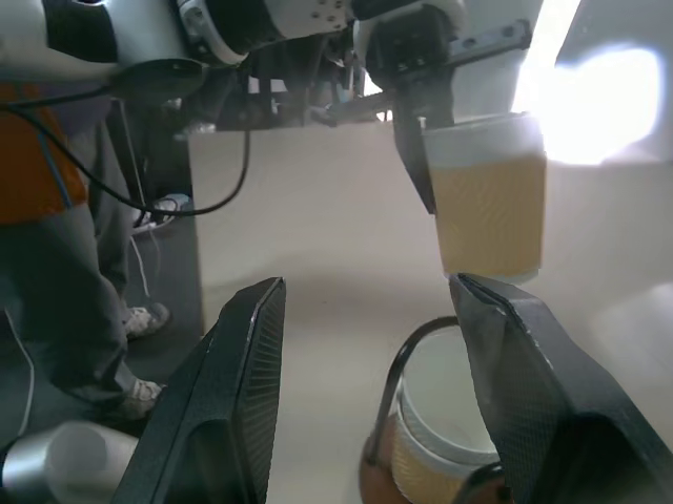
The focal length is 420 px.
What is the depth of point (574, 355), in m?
0.065
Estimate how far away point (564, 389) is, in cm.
6.0
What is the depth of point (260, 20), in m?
0.262
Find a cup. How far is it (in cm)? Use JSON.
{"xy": [487, 163], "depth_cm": 20.5}
